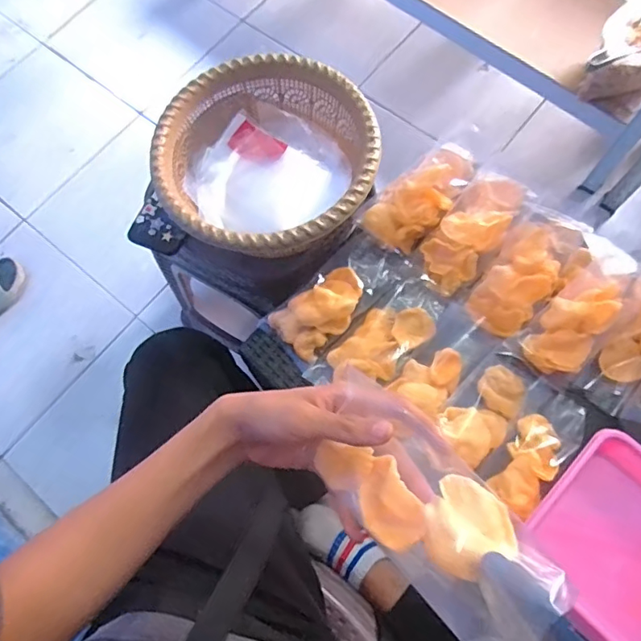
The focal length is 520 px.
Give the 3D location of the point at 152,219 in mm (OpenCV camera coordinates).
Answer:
(-233, -140, 719)

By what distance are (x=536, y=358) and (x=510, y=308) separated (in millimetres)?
69

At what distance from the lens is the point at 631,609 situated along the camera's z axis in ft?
1.80

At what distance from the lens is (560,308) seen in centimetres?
62.6

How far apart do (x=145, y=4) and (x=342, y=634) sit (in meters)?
1.61

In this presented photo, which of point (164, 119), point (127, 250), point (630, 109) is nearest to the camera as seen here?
point (164, 119)

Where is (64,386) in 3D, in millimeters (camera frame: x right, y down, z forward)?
(-570, 146, 1155)

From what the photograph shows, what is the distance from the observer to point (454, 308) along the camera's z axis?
2.206 ft

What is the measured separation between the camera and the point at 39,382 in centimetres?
116.2

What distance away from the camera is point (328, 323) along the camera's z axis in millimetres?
658

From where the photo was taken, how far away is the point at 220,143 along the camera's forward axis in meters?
0.71

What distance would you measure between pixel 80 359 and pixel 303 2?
44.86 inches

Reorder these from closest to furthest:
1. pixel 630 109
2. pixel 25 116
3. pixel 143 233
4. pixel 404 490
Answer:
pixel 404 490 → pixel 143 233 → pixel 630 109 → pixel 25 116

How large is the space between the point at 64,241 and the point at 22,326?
0.22m

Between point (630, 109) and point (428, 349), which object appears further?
point (630, 109)

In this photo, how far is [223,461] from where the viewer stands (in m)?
0.40

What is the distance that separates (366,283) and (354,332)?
6.6 centimetres

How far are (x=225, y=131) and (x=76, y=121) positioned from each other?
827mm

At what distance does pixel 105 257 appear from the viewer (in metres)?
1.22

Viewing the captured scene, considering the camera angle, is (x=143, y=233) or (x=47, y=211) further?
(x=47, y=211)

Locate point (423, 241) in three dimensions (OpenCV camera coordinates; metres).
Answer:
(0.137, -0.105, 0.688)

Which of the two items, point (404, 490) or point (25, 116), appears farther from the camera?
point (25, 116)

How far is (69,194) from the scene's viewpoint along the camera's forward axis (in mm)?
1280
